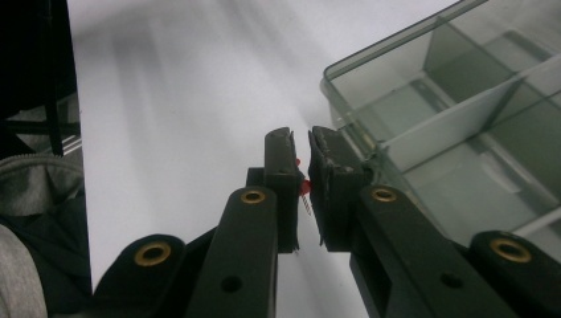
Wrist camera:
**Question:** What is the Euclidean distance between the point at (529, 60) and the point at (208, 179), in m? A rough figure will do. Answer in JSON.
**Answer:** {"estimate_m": 0.20}

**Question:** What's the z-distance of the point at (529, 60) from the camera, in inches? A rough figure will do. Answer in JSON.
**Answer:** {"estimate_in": 6}

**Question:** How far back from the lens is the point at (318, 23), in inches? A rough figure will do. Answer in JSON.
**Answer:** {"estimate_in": 8}

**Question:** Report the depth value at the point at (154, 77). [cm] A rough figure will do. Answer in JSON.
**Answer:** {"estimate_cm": 23}

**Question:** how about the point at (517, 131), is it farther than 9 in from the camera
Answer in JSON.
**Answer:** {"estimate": false}

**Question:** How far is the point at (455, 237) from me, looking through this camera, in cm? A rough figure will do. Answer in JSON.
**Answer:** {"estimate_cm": 13}

